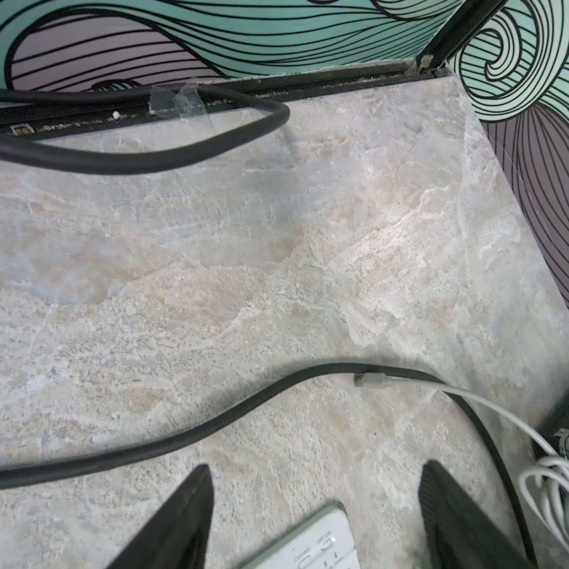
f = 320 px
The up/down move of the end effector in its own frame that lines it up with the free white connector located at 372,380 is 8.3 centimeters down.
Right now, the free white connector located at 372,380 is 16.1 centimeters from the gripper tips.
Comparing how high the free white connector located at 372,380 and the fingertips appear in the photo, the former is higher.
